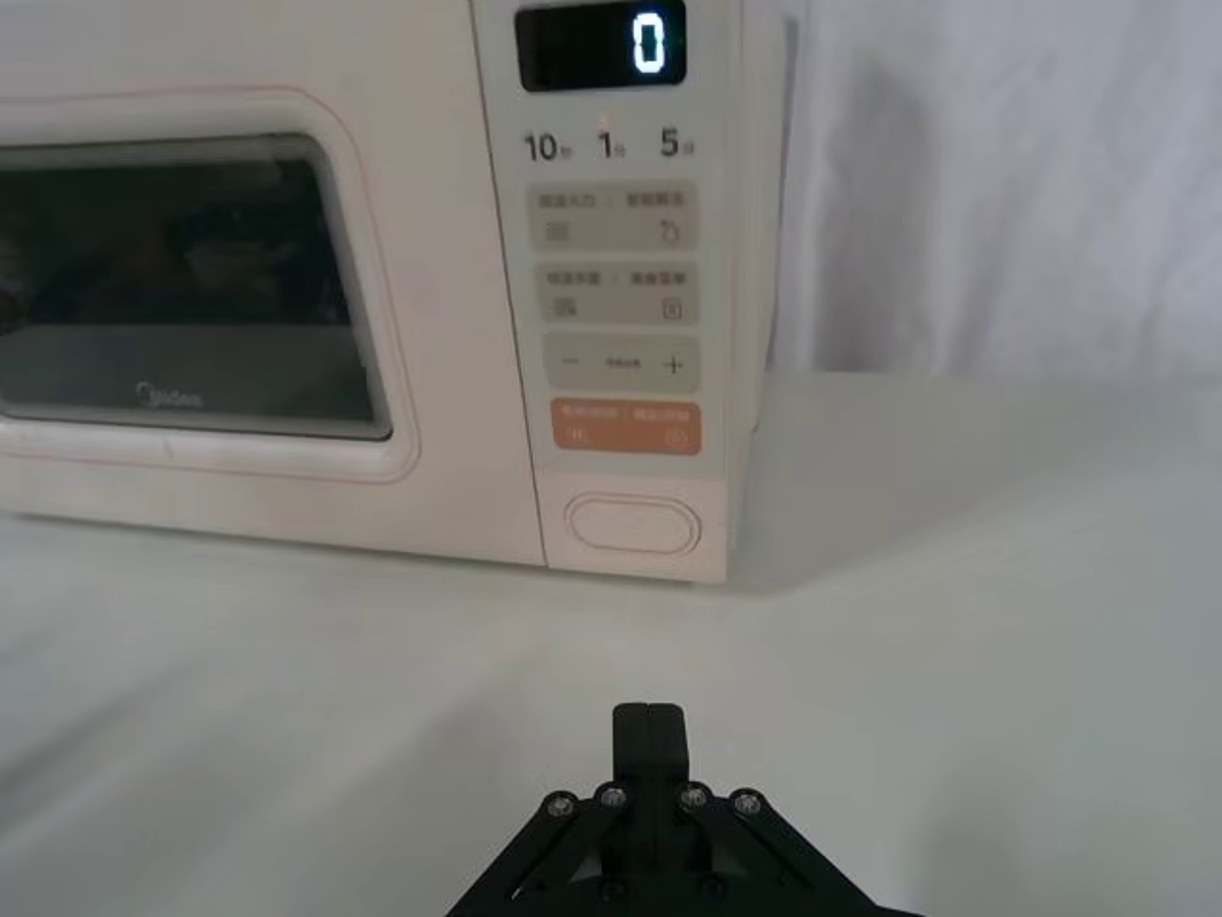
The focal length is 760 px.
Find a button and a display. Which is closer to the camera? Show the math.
Button: at (659, 363), depth ≈ 27.4 cm
Display: at (596, 46), depth ≈ 22.5 cm
Depths: 22.5 < 27.4
Closer to the camera: display
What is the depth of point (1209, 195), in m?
0.481
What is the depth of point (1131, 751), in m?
0.259
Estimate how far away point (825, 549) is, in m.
0.362
